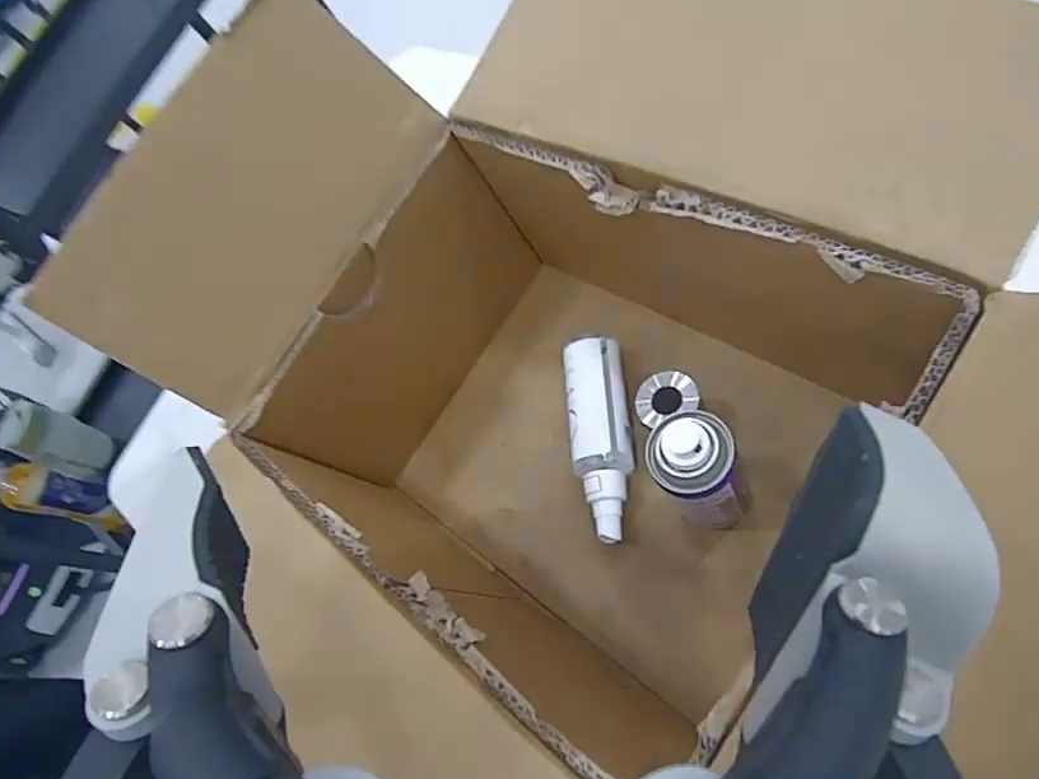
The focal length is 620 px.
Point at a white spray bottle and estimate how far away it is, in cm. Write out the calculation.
Location: (595, 387)
Edge pixels: (592, 336), (609, 543)
Span in pixels = sqrt((609 - 592)^2 + (543 - 336)^2) = 208 px
Real span: about 13.4 cm
Depth = focal length * real span / span in pixels = 620 * 13.4 / 208 = 39.9 cm
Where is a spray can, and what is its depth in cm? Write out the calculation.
Location: (692, 448)
Edge pixels: (653, 478), (735, 464)
Span in pixels = sqrt((735 - 653)^2 + (478 - 464)^2) = 83 px
Real span: about 4.0 cm
Depth = focal length * real span / span in pixels = 620 * 4.0 / 83 = 29.9 cm
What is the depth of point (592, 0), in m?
0.346
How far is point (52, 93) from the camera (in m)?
0.665
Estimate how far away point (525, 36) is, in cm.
36.1
